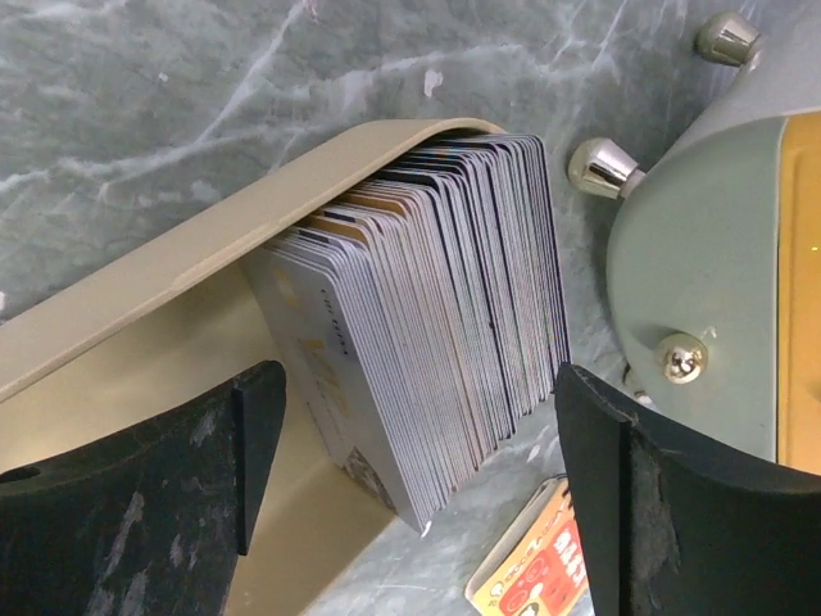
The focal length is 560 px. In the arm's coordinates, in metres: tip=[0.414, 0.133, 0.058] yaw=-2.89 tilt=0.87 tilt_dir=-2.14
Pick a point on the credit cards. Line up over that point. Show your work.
Credit cards: at (438, 309)
Where the gripper would land: (418, 375)
Error right in the image ≈ 0.001 m
Error up in the image ≈ 0.019 m
Image right, in the arm's axes = (cos(yaw), sin(yaw)) = (cos(-2.89), sin(-2.89)) = (-0.969, -0.249)
Image up, in the arm's axes = (-sin(yaw), cos(yaw)) = (0.249, -0.969)
Move = error right * image right + error up * image up = 0.001 * (-0.969, -0.249) + 0.019 * (0.249, -0.969) = (0.004, -0.019) m
New position = tip + move = (0.414, 0.133) + (0.004, -0.019) = (0.418, 0.114) m
Length of the move = sqrt(0.004^2 + (-0.019)^2) = 0.019 m
Already lined up (within 0.02 m)? 0.019 < 0.02, so yes
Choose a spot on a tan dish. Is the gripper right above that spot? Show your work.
Tan dish: at (143, 275)
Where the gripper would land: (418, 375)
Error right in the image ≈ -0.057 m
Error up in the image ≈ 0.032 m
Image right, in the arm's axes = (cos(yaw), sin(yaw)) = (cos(-2.89), sin(-2.89)) = (-0.969, -0.249)
Image up, in the arm's axes = (-sin(yaw), cos(yaw)) = (0.249, -0.969)
Move = error right * image right + error up * image up = -0.057 * (-0.969, -0.249) + 0.032 * (0.249, -0.969) = (0.063, -0.017) m
New position = tip + move = (0.414, 0.133) + (0.063, -0.017) = (0.477, 0.116) m
Length of the move = sqrt(0.063^2 + (-0.017)^2) = 0.065 m
Lined up (within 0.02 m)? 0.065 >= 0.02, so no
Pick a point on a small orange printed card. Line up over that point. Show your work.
Small orange printed card: at (534, 565)
Where the gripper would land: (418, 375)
Error right in the image ≈ 0.114 m
Error up in the image ≈ -0.167 m
Image right, in the arm's axes = (cos(yaw), sin(yaw)) = (cos(-2.89), sin(-2.89)) = (-0.969, -0.249)
Image up, in the arm's axes = (-sin(yaw), cos(yaw)) = (0.249, -0.969)
Move = error right * image right + error up * image up = 0.114 * (-0.969, -0.249) + (-0.167) * (0.249, -0.969) = (-0.152, 0.133) m
New position = tip + move = (0.414, 0.133) + (-0.152, 0.133) = (0.262, 0.266) m
Length of the move = sqrt((-0.152)^2 + 0.133^2) = 0.202 m
Already lined up (within 0.02 m)? 0.202 >= 0.02, so no
